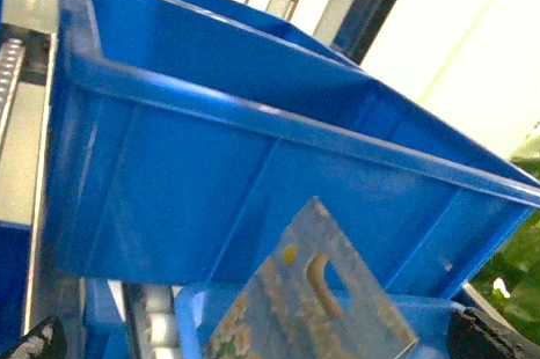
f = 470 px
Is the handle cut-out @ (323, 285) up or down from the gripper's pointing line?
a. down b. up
a. down
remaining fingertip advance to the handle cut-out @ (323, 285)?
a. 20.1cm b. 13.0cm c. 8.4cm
b. 13.0cm
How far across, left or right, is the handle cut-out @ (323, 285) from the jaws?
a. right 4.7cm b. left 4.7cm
a. right 4.7cm
